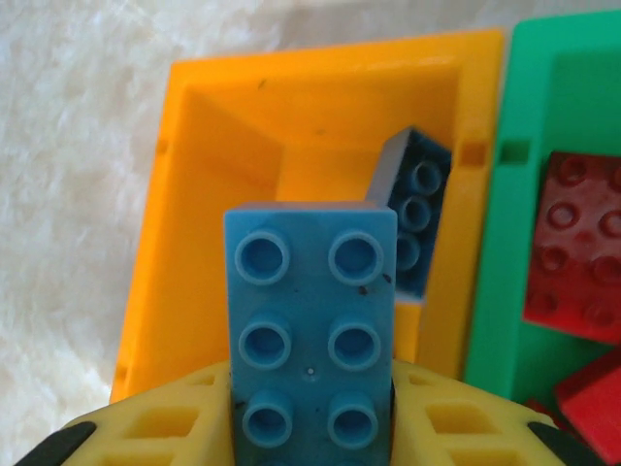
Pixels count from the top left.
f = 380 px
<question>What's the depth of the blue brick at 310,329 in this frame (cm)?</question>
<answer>7.2 centimetres</answer>
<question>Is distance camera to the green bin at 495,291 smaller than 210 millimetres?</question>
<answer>Yes</answer>
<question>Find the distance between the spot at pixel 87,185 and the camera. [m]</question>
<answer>0.291 metres</answer>
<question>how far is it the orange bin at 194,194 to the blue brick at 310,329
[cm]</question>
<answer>10.4 centimetres</answer>
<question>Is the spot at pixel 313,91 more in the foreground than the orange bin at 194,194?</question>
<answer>Yes</answer>
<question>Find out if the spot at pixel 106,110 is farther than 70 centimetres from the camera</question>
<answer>No</answer>
